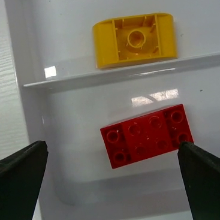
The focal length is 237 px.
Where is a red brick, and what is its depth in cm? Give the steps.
Location: (147, 135)
Edge pixels: (106, 148), (187, 124)
Apparent size = sqrt((187 - 106)^2 + (148 - 124)^2) = 84 px
True size ≈ 6.2 cm
Distance from the camera = focal length * true size / apparent size = 237 * 6.2 / 84 = 17.5 cm
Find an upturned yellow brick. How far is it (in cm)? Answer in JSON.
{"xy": [134, 39], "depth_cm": 17.0}
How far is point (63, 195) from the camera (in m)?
0.195
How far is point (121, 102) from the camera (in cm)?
19.1
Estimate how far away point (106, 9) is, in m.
0.187
